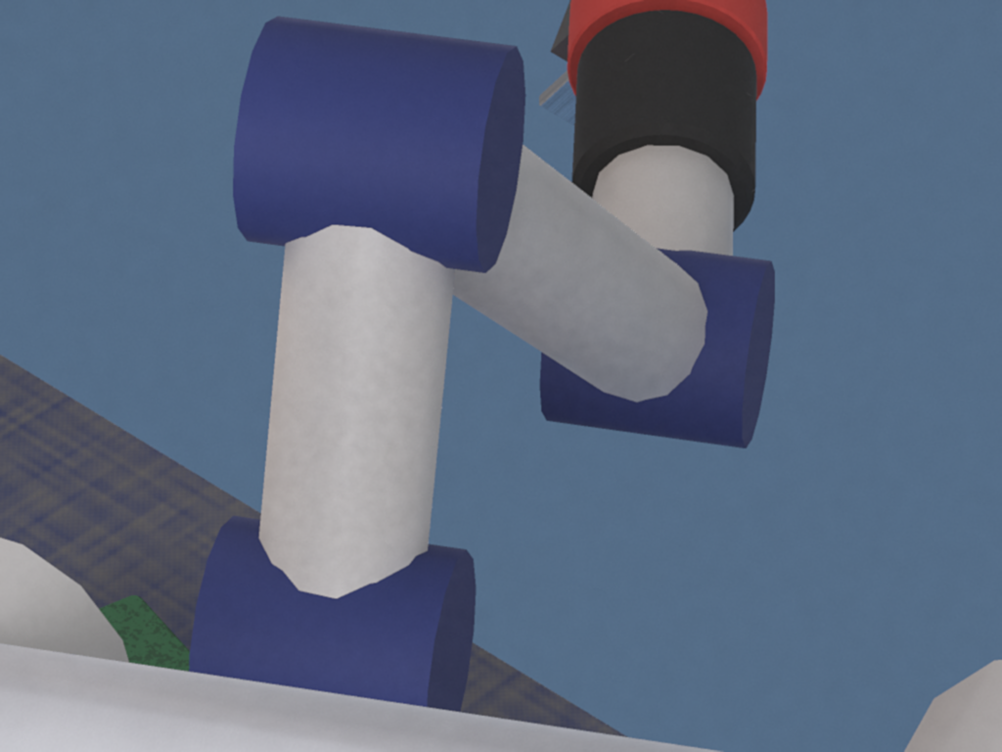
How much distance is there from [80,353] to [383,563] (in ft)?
6.252

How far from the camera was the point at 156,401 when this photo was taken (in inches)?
123.08

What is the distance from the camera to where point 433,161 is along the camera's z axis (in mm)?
1244

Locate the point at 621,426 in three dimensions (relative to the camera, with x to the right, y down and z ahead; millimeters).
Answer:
(41, 17, 1540)

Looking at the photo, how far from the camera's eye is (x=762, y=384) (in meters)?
1.563

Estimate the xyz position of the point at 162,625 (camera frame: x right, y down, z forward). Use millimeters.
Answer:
(-114, 84, 1549)

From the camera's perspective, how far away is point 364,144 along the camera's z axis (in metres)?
1.247

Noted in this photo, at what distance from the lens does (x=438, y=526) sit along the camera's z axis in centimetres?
302.3

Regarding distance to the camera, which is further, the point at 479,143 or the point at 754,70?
the point at 754,70

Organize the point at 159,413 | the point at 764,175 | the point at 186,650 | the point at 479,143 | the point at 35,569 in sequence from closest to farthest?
1. the point at 35,569
2. the point at 479,143
3. the point at 186,650
4. the point at 159,413
5. the point at 764,175

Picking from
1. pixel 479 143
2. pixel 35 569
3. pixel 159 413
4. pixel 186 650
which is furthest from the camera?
pixel 159 413

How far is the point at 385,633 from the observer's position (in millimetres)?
1274

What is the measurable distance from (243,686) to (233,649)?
279 mm

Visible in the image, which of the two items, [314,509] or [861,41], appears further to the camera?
[861,41]

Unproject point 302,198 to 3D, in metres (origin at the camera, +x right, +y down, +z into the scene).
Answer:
(-0.054, -0.049, 1.256)

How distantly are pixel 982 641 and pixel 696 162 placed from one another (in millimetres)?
1400

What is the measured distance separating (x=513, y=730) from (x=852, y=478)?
7.051 feet

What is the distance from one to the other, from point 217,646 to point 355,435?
72mm

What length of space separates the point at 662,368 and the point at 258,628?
0.256 m

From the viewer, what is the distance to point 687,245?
5.072 feet

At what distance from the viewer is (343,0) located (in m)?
3.518

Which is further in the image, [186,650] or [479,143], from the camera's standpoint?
[186,650]

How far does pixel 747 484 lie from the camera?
305.7 cm
